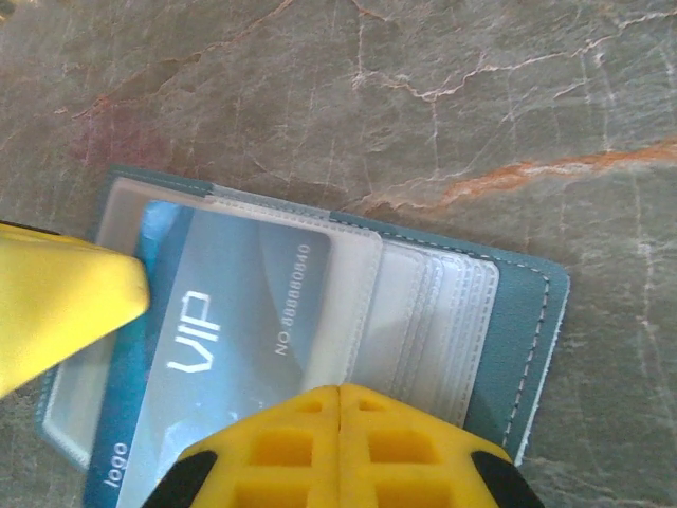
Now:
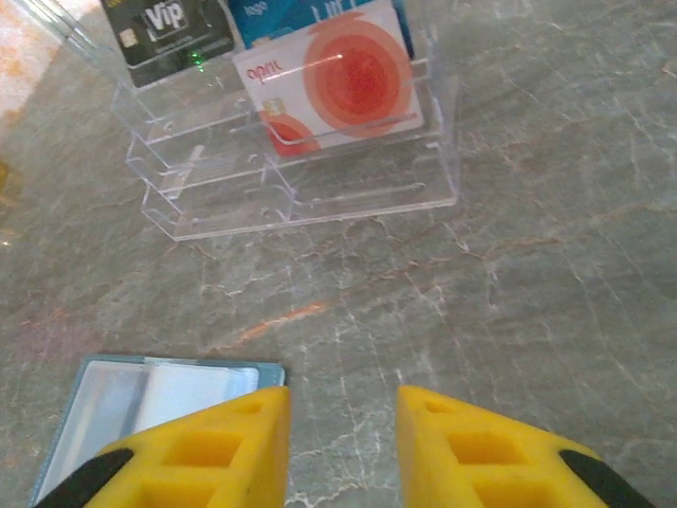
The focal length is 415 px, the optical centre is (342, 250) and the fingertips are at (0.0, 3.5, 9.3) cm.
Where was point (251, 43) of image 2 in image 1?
out of view
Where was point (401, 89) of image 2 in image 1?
out of view
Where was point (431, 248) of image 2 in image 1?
out of view
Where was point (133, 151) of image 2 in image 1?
out of view
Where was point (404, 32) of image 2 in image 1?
out of view
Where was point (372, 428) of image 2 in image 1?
out of view
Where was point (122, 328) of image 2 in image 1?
[199, 137]
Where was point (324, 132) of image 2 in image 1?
out of view
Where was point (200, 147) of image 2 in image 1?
out of view
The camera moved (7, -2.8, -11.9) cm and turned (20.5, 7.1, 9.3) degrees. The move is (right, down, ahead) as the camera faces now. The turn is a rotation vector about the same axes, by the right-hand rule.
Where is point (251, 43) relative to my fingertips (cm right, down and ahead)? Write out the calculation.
Same point in image 1: out of view, so can't triangulate
Estimated depth ~ 21.3 cm
Right of the camera = (x - centre x) * depth / focal length = (251 - 342) * 21.3 / 415 = -4.7 cm
Down from the camera = (y - centre y) * depth / focal length = (43 - 250) * 21.3 / 415 = -10.6 cm
Offset = (right, down, depth) - fingertips = (-4.7, -10.6, 21.3) - (0.0, 3.5, 9.3) = (-4.7, -14.1, 12.0) cm
If I closed now, would that point be between the fingertips? no
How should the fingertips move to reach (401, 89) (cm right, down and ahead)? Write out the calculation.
Same point in image 1: out of view, so can't triangulate
Estimated depth ~ 19.3 cm
Right of the camera = (x - centre x) * depth / focal length = (401 - 342) * 19.3 / 415 = 2.7 cm
Down from the camera = (y - centre y) * depth / focal length = (89 - 250) * 19.3 / 415 = -7.5 cm
Offset = (right, down, depth) - fingertips = (2.7, -7.5, 19.3) - (0.0, 3.5, 9.3) = (2.7, -11.0, 10.0) cm
If I closed now, would that point be between the fingertips? no
